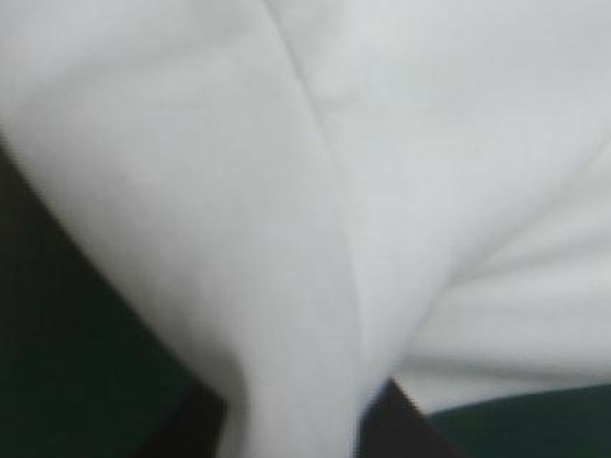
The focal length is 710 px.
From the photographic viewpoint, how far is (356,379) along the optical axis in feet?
0.30

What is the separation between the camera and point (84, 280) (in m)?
0.20

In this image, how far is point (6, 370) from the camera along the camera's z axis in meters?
0.20

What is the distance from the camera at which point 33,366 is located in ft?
0.67

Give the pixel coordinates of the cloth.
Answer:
(385, 144)

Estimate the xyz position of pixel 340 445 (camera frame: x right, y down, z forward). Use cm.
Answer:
(0.4, 2.3, 7.8)

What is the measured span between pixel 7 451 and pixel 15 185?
7.9 cm

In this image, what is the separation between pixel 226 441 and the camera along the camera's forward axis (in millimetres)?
78

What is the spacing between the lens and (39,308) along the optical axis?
0.646ft

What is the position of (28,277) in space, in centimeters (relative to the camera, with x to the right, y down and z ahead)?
(-7.5, 1.3, 19.4)

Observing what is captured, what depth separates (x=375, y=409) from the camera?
3.36 inches

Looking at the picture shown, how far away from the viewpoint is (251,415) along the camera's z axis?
0.275ft
